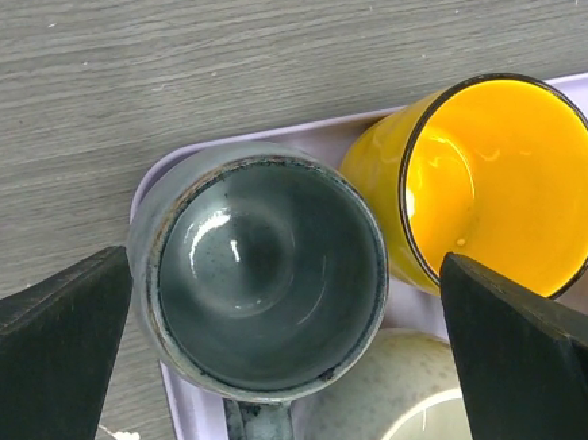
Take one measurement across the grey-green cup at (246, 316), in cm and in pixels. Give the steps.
Physical span ≈ 7.9 cm
Edges: (168, 365), (379, 233)
Span in pixels = sqrt((379 - 168)^2 + (365 - 233)^2) = 249 px
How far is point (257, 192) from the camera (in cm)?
23.1
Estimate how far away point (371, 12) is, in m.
0.275
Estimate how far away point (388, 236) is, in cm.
19.6
